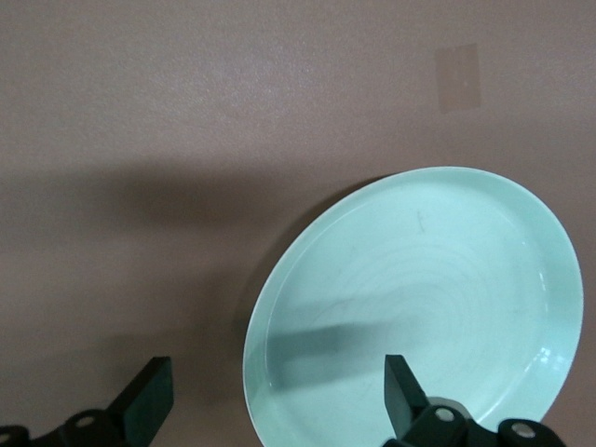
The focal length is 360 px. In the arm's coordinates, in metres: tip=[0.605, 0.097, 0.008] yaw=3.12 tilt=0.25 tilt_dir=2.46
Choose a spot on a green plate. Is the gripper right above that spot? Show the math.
Green plate: at (443, 267)
Where the gripper would land: (274, 348)
Gap right in the image ≈ 0.091 m
Gap up in the image ≈ 0.033 m
Image right, in the arm's axes = (cos(yaw), sin(yaw)) = (cos(3.12), sin(3.12)) = (-1.000, 0.022)
Image up, in the arm's axes = (-sin(yaw), cos(yaw)) = (-0.022, -1.000)
Move = gap right × image right + gap up × image up = 0.091 × (-1.000, 0.022) + 0.033 × (-0.022, -1.000) = (-0.092, -0.031) m
New position = tip + move = (0.605, 0.097) + (-0.092, -0.031) = (0.513, 0.066) m
Distance to move = √((-0.092)² + (-0.031)²) = 0.097 m
Lined up (within 0.02 m)? 0.097 ≥ 0.02, so no
